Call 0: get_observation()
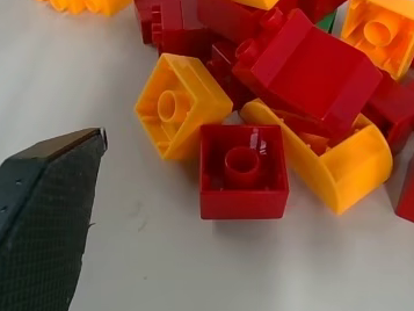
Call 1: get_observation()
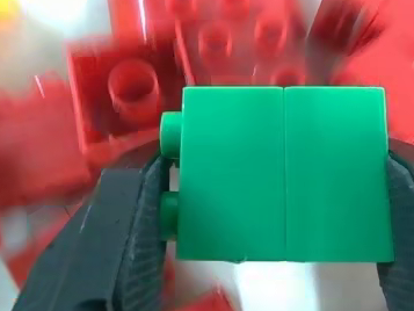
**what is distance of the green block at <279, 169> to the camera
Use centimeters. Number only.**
8.7

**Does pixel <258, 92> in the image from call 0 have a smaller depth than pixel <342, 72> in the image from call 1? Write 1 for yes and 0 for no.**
0

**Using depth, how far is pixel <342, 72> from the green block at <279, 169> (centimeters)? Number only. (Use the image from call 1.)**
4.0

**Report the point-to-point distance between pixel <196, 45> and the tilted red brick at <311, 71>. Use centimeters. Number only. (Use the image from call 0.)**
6.6

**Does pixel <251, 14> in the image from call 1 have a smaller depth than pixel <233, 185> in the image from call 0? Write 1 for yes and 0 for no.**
1

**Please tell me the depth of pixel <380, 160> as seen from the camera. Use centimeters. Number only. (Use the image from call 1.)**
8.5

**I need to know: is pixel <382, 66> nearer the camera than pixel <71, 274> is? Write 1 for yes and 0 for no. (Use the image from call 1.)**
0

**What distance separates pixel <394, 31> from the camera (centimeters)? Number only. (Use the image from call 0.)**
18.3

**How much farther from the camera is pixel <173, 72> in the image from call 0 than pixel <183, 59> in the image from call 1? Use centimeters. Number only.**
6.4

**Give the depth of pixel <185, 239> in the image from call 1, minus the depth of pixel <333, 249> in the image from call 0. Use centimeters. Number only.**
-7.8

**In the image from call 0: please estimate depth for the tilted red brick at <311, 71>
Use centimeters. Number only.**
15.5

